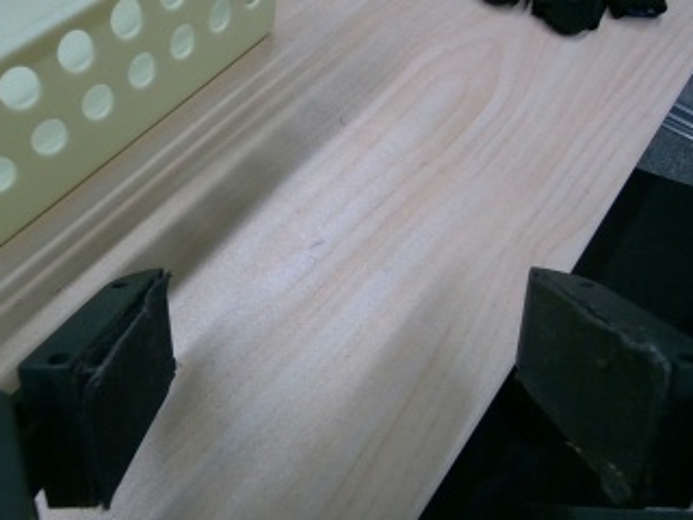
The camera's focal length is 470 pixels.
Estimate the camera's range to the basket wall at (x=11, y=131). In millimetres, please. The estimated depth of the basket wall at (x=11, y=131) from the camera is 97 mm.
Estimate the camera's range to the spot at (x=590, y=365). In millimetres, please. The estimated depth of the spot at (x=590, y=365) from the camera is 77 mm.
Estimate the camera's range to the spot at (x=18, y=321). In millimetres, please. The estimated depth of the spot at (x=18, y=321) from the camera is 108 mm.
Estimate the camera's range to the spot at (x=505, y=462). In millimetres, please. The estimated depth of the spot at (x=505, y=462) from the camera is 217 mm.
